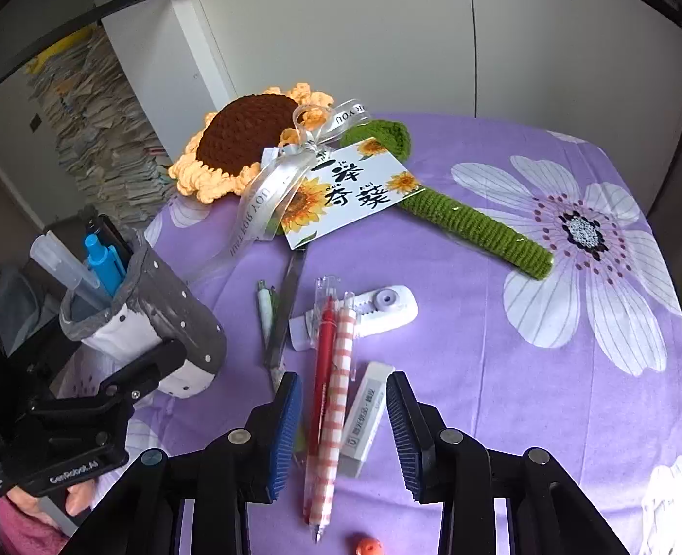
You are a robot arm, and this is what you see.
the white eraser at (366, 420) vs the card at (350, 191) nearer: the white eraser
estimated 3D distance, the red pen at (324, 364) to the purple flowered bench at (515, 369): 11 cm
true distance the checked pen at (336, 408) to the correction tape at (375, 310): 6 cm
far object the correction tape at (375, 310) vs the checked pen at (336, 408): the correction tape
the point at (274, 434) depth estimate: 7 cm
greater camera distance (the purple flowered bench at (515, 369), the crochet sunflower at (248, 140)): the crochet sunflower
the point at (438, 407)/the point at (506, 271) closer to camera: the point at (438, 407)
